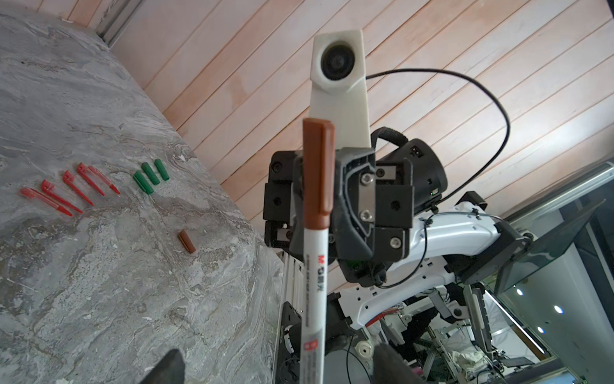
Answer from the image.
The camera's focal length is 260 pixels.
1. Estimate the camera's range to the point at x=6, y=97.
0.302 meters
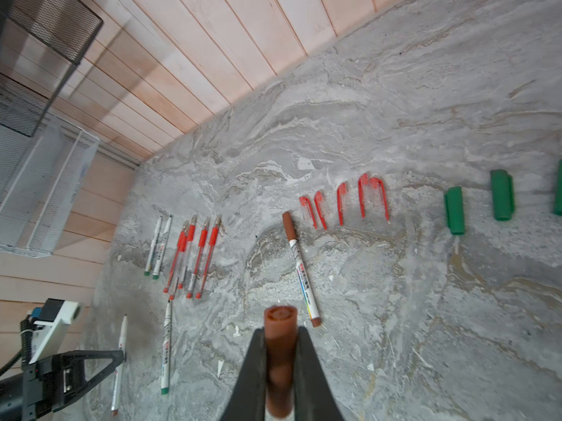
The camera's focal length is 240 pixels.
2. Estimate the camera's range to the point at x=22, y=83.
0.565 meters
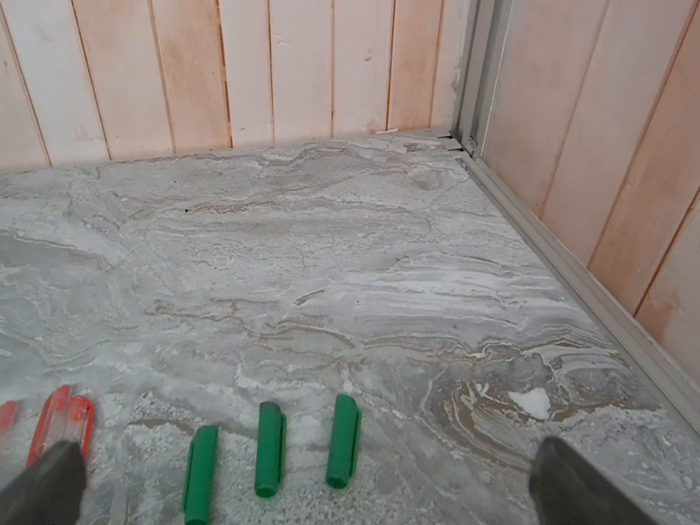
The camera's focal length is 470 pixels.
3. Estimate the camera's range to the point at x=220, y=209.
0.400 meters
